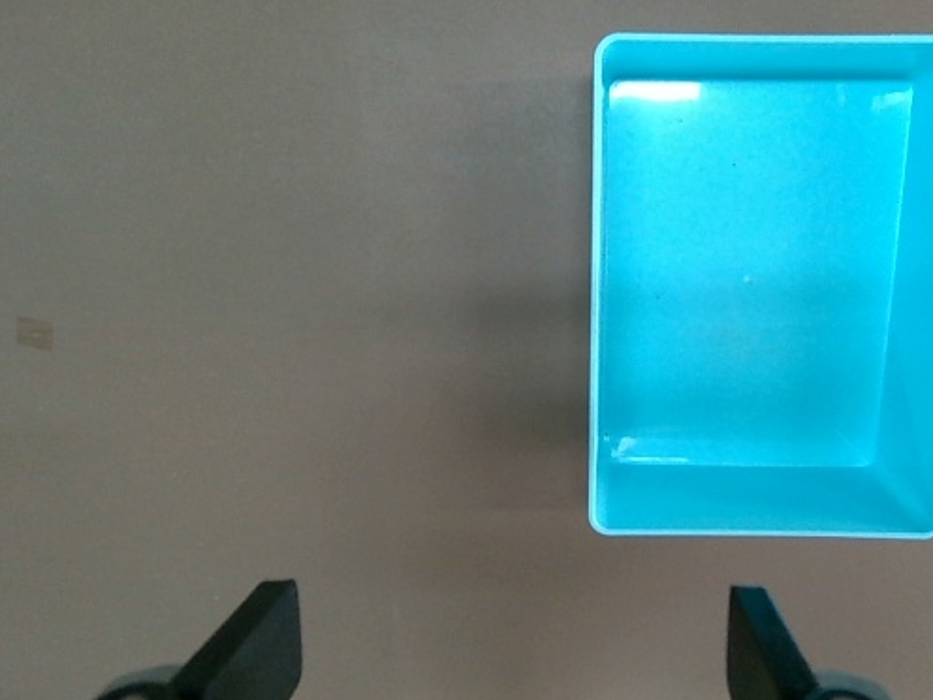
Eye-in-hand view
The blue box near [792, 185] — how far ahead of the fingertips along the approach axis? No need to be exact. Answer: roughly 0.38 meters
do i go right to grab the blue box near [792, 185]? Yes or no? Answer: yes
